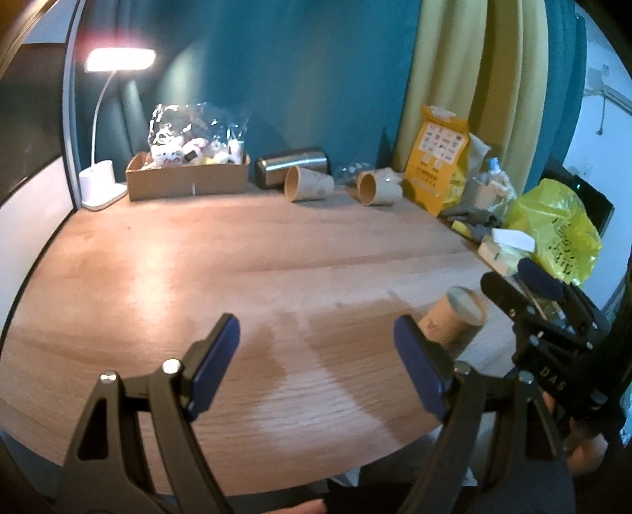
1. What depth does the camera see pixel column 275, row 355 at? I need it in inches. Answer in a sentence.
Its depth is about 8.5 in.
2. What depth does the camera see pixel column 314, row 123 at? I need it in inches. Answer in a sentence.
Its depth is about 21.0 in.
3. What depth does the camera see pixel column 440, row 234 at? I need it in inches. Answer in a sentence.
Its depth is about 19.0 in.
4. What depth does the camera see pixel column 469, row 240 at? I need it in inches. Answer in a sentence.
Its depth is about 19.0 in.
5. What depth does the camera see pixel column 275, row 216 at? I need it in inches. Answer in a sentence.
Its depth is about 16.6 in.
